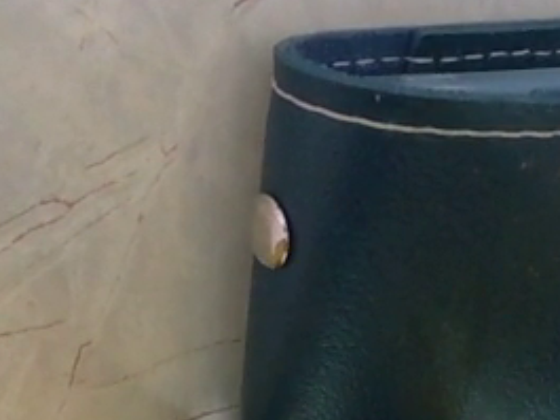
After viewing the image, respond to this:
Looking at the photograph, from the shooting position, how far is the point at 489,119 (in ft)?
0.230

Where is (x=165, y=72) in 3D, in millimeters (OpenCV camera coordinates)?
(-10, -12, 73)

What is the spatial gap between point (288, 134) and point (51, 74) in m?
0.021

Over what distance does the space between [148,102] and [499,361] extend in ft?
0.143

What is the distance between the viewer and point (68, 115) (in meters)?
0.070

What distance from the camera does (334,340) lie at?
7.9 centimetres

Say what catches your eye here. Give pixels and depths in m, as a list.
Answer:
- wallet [550,285]: 0.082 m
- snap [269,226]: 0.078 m

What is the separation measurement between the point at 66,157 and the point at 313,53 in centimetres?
2.4

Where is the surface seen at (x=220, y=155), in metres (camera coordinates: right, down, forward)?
(-0.006, -0.005, 0.079)

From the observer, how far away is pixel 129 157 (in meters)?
0.075

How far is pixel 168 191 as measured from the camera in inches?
3.06

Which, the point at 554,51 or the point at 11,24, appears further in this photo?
the point at 554,51

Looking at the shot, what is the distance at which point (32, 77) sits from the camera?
0.068 m

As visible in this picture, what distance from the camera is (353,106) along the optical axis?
6.9cm

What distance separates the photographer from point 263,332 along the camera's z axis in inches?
3.28

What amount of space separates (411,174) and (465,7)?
0.076 feet
